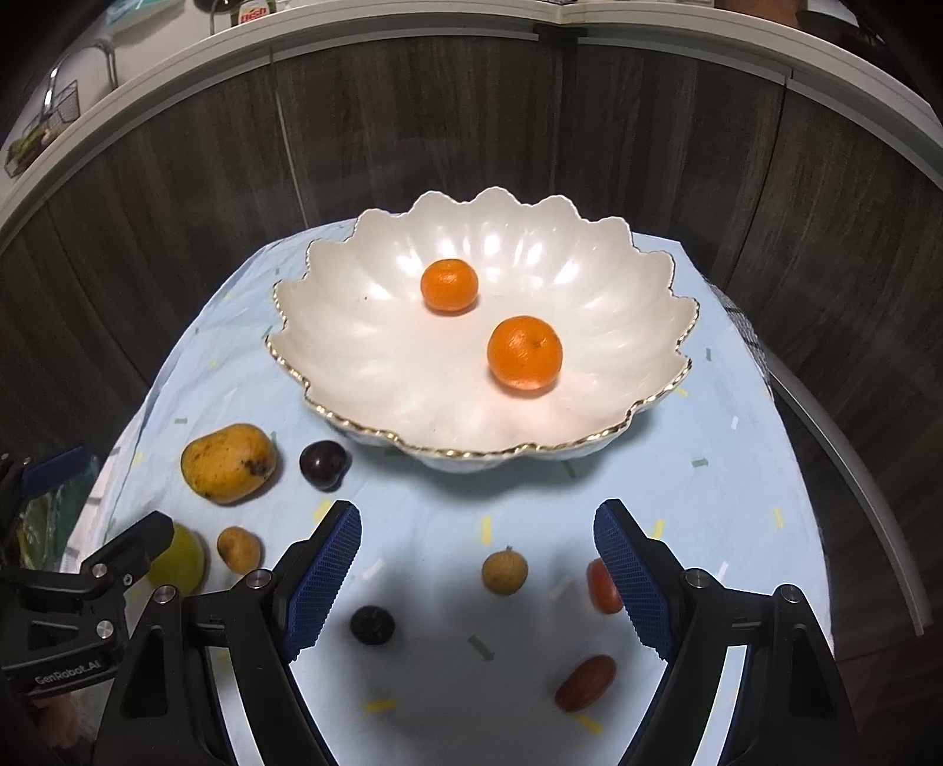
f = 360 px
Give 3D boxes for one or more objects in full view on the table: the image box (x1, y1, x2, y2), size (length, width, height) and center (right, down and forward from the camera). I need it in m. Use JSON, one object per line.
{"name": "small brown longan", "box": [482, 546, 528, 596], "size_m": [0.020, 0.019, 0.018], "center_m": [0.015, 0.091, 0.154]}
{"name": "yellow mango", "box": [180, 424, 278, 505], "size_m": [0.071, 0.039, 0.036], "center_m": [-0.148, 0.053, 0.184]}
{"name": "dark blueberry", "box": [299, 440, 351, 491], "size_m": [0.028, 0.022, 0.021], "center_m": [-0.085, 0.049, 0.194]}

